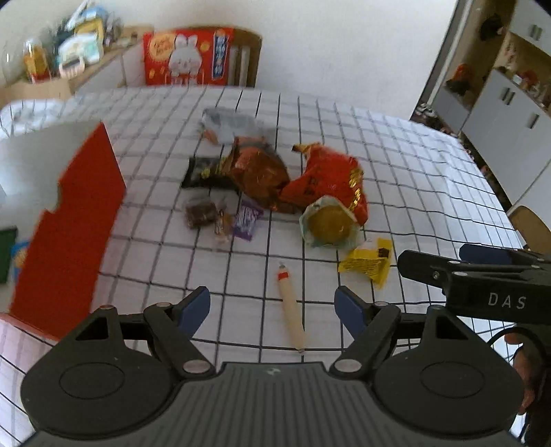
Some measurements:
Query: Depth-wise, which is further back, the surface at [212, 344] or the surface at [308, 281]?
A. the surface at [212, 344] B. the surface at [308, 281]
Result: B.
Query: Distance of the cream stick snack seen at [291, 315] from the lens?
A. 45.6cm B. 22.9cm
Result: B.
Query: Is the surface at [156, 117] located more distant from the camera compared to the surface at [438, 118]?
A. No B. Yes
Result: A.
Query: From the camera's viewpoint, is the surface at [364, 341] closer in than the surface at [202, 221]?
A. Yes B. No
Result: A.
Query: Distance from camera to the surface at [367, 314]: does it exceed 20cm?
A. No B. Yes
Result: A.
